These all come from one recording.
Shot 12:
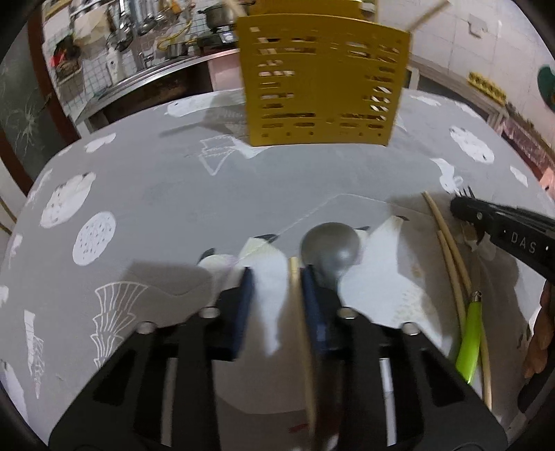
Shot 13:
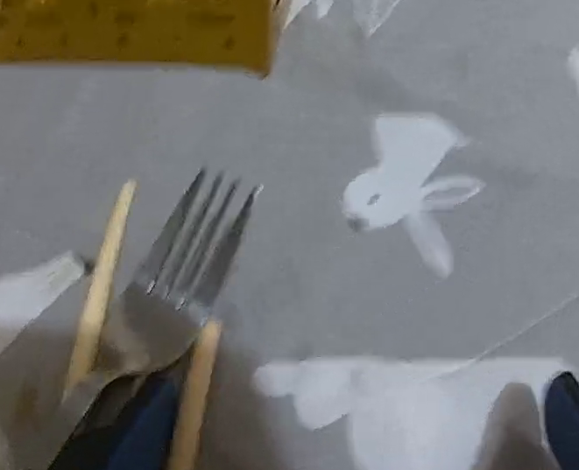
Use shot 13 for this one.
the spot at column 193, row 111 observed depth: 19 centimeters
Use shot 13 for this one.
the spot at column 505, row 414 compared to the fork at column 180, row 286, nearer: the spot at column 505, row 414
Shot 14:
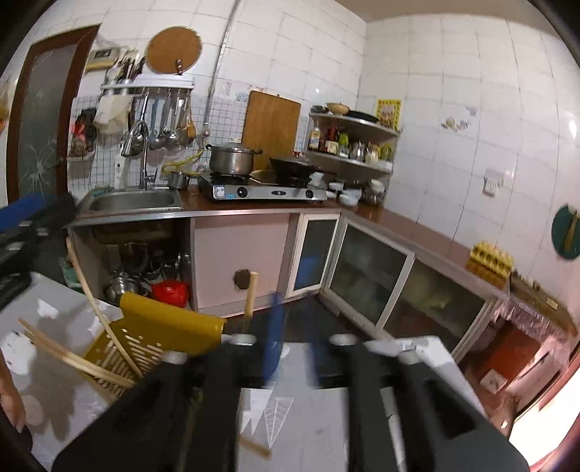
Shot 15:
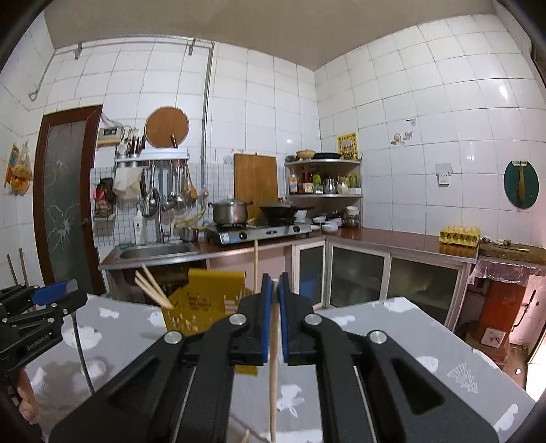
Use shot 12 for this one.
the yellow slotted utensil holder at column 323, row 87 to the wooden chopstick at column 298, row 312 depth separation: 5 centimeters
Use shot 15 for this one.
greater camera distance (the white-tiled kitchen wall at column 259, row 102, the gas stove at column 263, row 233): the white-tiled kitchen wall
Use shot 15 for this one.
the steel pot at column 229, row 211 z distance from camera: 135 centimeters
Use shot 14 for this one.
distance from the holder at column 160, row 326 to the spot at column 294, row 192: 113 centimeters
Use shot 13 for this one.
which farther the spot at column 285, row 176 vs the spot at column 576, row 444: the spot at column 285, row 176
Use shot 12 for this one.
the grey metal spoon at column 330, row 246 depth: 12 centimeters
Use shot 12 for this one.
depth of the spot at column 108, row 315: 10 centimeters
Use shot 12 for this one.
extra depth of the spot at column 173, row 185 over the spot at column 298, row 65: 3 centimeters
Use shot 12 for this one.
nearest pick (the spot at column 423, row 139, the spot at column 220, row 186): the spot at column 220, row 186
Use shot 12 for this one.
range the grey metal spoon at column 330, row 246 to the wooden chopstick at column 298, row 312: 4 centimeters
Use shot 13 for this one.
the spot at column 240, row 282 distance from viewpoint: 14 centimeters
